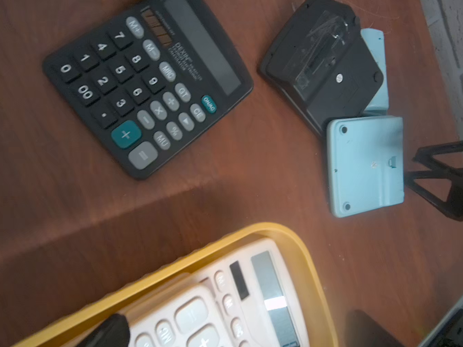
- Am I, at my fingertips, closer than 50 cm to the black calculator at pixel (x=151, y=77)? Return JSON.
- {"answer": true}
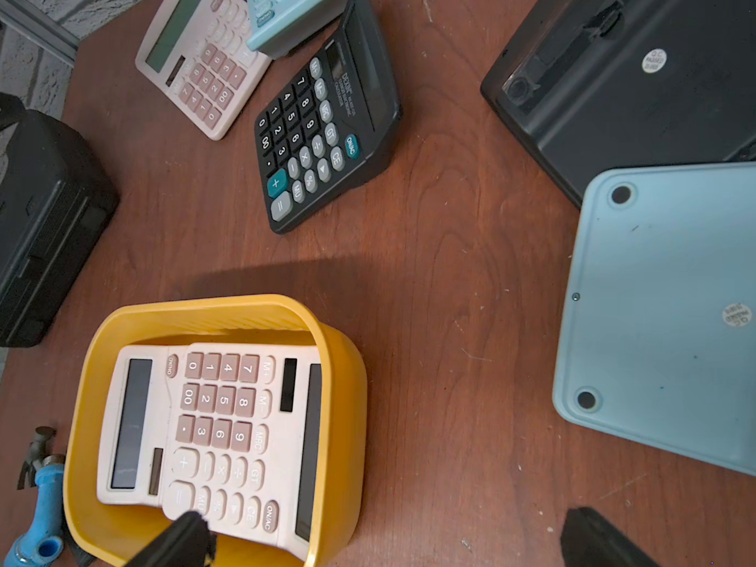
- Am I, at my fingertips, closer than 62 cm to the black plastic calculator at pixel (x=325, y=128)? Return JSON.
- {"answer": true}
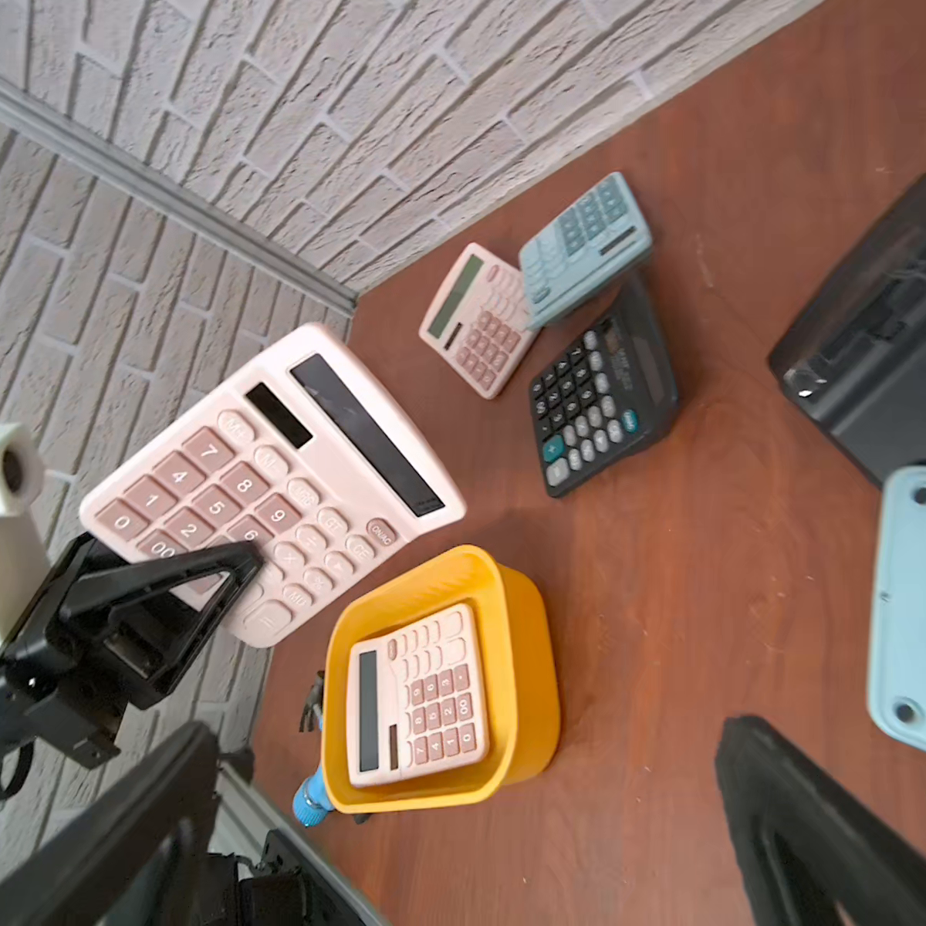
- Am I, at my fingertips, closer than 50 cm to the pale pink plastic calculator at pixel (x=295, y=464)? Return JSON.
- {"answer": true}
